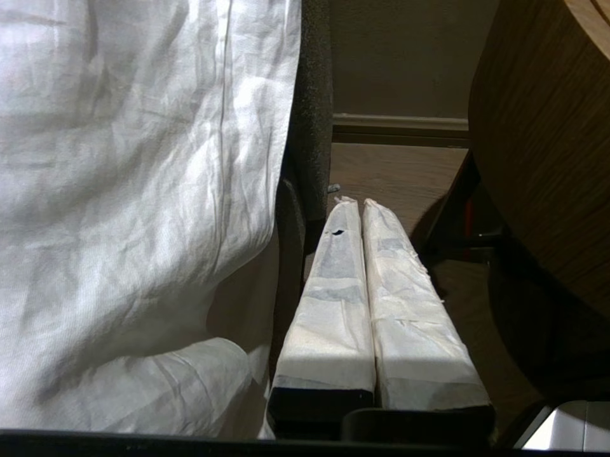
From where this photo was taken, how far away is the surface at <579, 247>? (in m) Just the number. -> 0.256
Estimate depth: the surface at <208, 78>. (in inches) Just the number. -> 8.0
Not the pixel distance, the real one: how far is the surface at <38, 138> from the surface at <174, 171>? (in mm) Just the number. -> 53
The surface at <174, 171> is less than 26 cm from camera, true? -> Yes.
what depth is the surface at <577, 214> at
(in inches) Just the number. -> 9.6
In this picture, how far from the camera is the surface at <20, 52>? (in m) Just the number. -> 0.136
